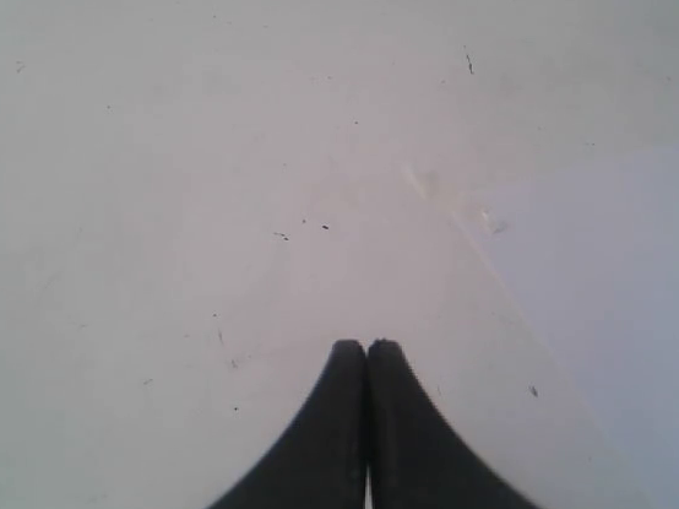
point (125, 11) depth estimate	503 millimetres
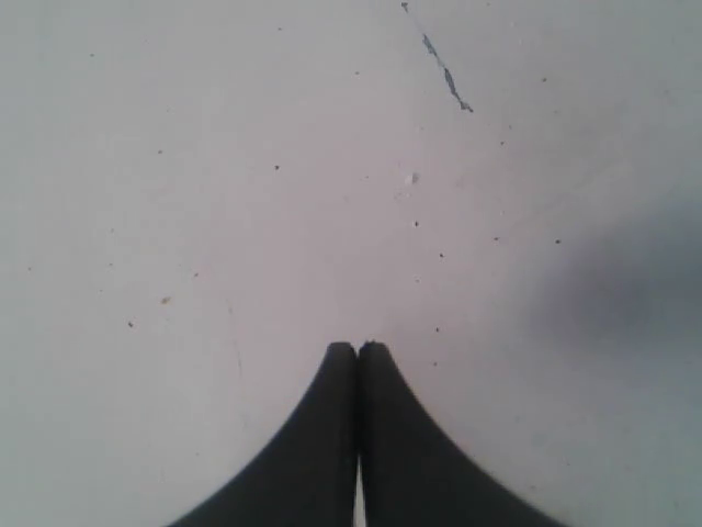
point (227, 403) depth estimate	171 millimetres
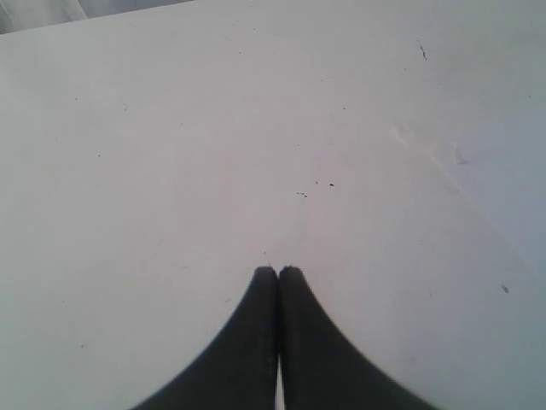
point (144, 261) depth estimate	314 millimetres
